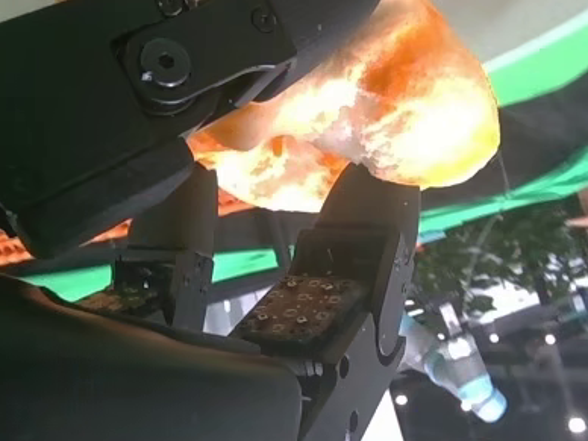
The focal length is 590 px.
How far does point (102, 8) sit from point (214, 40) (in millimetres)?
15

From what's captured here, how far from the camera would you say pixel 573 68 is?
642 mm

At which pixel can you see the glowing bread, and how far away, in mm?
[419,96], 113 mm

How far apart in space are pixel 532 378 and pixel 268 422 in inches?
240.30

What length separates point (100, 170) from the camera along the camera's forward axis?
0.074 m

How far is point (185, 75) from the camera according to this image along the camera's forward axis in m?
0.078

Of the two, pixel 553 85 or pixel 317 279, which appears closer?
pixel 317 279

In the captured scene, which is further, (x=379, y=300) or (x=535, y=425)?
(x=535, y=425)

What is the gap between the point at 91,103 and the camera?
0.074 meters

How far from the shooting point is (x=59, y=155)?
2.82 inches

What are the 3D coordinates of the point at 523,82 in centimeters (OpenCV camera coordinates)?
(25.1, -15.1, 63.5)

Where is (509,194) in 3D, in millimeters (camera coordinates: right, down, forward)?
(388, -46, 1049)

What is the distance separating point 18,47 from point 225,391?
0.158 feet

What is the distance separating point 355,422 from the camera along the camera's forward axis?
0.111m

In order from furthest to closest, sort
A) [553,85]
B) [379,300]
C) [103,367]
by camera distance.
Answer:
[553,85]
[379,300]
[103,367]

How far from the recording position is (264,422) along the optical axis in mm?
76

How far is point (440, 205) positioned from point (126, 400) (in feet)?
3.218

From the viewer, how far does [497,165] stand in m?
1.036
